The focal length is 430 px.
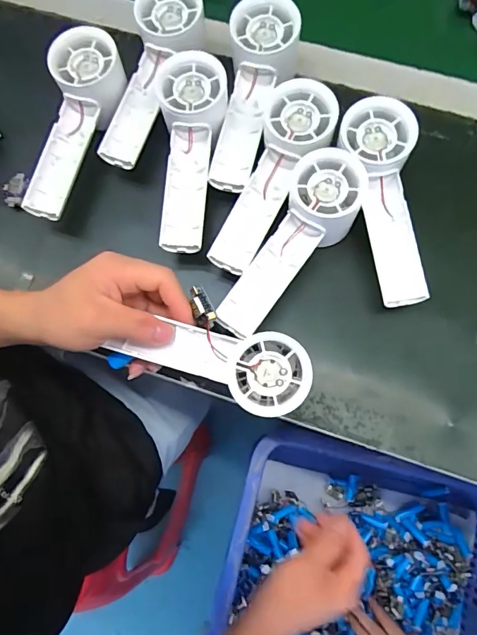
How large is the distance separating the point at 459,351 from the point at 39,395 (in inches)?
16.12

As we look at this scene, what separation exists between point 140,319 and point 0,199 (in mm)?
209

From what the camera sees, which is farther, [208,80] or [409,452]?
[208,80]

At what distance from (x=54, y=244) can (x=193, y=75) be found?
18.9cm

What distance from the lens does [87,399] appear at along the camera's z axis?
47.8 centimetres

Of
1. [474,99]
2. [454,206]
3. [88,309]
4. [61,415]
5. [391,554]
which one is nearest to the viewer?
[88,309]

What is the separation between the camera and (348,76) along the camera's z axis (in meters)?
0.423

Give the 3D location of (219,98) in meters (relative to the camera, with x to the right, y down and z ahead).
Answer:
(-0.016, -0.174, 0.367)

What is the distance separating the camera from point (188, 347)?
12.74 inches

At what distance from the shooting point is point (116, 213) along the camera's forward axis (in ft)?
1.320

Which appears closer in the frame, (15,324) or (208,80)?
(15,324)

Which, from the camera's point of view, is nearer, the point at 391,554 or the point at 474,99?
the point at 474,99

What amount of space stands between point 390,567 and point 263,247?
0.606 m

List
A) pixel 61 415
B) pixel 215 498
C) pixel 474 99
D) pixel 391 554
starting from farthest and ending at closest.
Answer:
1. pixel 215 498
2. pixel 391 554
3. pixel 61 415
4. pixel 474 99

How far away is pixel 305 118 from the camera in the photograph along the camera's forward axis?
370mm

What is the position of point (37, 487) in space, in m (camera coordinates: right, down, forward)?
(-0.203, 0.172, 0.420)

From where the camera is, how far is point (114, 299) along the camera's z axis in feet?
1.001

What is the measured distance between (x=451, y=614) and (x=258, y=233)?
2.288 ft

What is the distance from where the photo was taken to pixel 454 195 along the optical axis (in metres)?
0.374

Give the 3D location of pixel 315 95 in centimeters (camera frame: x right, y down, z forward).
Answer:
(6.1, -17.5, 36.5)

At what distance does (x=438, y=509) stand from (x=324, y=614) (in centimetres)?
46.8

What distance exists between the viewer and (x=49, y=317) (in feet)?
1.006

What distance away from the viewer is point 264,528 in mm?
688
